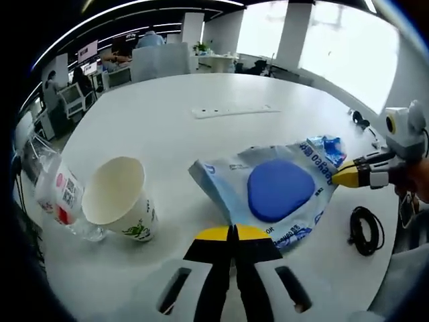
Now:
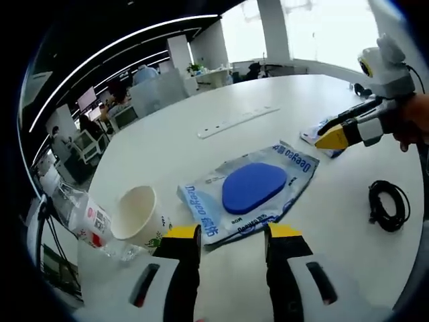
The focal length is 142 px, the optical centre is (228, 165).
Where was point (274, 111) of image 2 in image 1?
[274, 112]
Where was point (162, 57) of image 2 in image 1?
[174, 28]
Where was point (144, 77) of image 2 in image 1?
[149, 43]
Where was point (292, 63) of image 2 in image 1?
[299, 72]
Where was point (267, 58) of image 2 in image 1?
[275, 60]
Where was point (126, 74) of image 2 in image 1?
[133, 35]
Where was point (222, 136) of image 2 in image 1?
[218, 122]
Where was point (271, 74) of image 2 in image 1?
[273, 75]
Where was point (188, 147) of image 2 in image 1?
[180, 124]
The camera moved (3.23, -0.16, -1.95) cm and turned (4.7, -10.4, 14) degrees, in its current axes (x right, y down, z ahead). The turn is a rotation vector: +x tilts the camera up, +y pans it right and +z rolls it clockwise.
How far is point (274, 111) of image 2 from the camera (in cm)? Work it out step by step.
Match in image 1: (274, 112)
Lens distortion: too large to triangulate
Depth ≈ 43.0 cm
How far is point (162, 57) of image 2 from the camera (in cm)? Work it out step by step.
Match in image 1: (174, 28)
Lens distortion: too large to triangulate
Depth ≈ 402.4 cm
